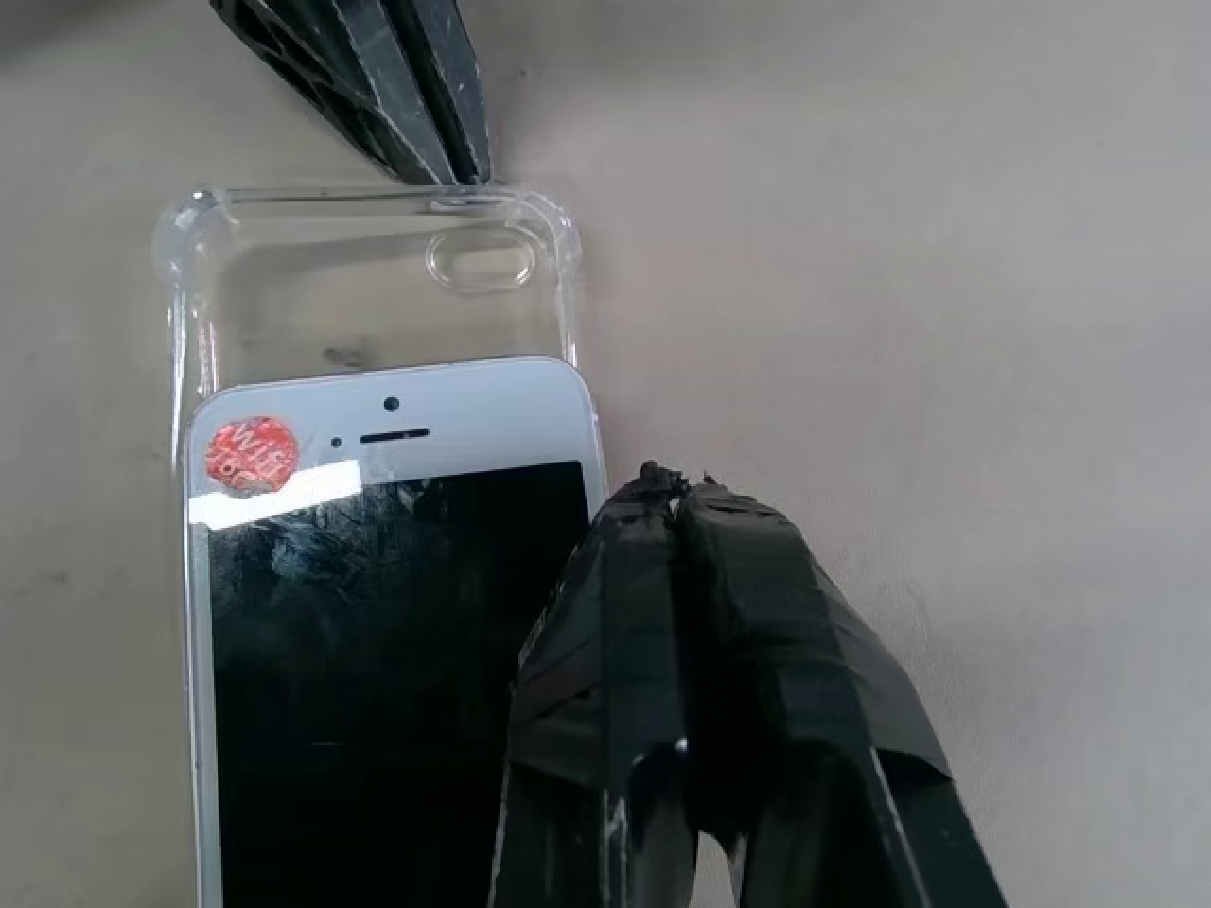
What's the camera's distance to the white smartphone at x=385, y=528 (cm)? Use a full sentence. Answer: Measured from the camera, the white smartphone at x=385, y=528 is 9.6 cm away.
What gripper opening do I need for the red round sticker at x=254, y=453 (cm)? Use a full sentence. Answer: The span of the red round sticker at x=254, y=453 from edge to edge is 1.1 cm.
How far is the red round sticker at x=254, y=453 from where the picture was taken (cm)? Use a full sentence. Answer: Looking through the camera, the red round sticker at x=254, y=453 is about 9.5 cm away.
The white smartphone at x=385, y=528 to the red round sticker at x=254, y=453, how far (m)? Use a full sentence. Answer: From the white smartphone at x=385, y=528 to the red round sticker at x=254, y=453 it is 0.019 m.
